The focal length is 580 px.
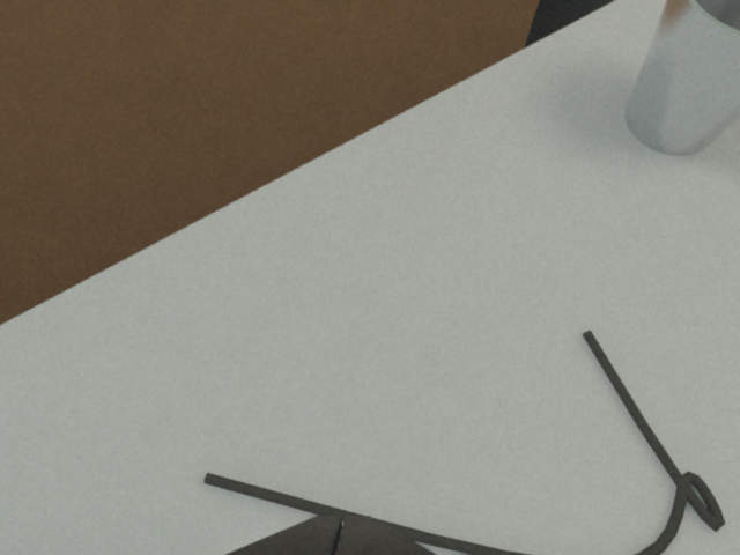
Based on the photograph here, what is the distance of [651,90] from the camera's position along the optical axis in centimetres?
33.7

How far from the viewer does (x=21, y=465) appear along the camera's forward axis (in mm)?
268

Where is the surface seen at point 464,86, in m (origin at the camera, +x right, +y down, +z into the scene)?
(0.063, -0.129, 0.387)

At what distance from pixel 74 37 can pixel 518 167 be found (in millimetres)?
434

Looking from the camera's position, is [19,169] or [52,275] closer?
[19,169]

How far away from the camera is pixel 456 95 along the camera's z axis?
38.3cm

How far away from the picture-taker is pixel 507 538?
25.9 cm

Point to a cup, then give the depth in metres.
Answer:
[688, 78], 0.310 metres

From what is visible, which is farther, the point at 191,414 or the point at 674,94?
the point at 674,94

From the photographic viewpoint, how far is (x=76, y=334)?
0.298 metres

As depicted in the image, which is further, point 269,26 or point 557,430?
point 269,26

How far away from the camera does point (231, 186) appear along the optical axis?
83.2 cm

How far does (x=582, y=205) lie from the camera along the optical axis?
1.129 feet

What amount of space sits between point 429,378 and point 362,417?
39 millimetres

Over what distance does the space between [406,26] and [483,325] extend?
24.22 inches

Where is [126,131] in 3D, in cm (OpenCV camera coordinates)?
(-27.4, -16.5, 64.8)

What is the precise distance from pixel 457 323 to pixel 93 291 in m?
0.196

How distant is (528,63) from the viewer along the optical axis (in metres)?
0.398
